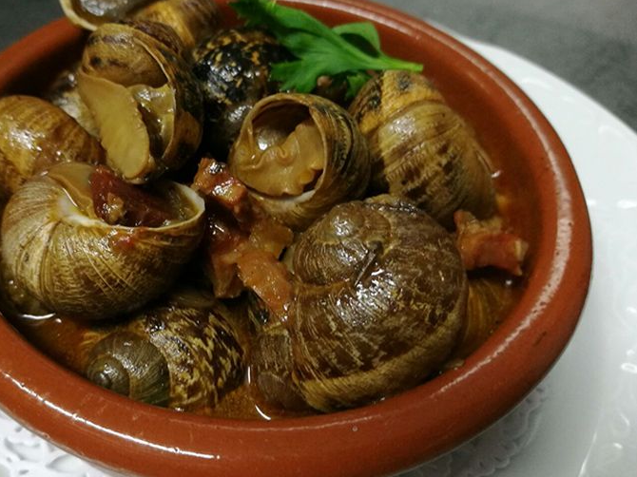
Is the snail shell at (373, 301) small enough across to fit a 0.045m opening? Yep.
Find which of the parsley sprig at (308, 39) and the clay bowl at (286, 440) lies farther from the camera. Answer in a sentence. Of the parsley sprig at (308, 39) and the clay bowl at (286, 440), the more distant from the viewpoint is the parsley sprig.
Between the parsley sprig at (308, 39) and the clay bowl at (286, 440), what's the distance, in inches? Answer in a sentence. The direct distance between the parsley sprig at (308, 39) and the clay bowl at (286, 440) works out to 3.8in.
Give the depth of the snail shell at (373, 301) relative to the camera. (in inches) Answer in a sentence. Relative to the camera, the snail shell at (373, 301) sits at a depth of 7.7in.
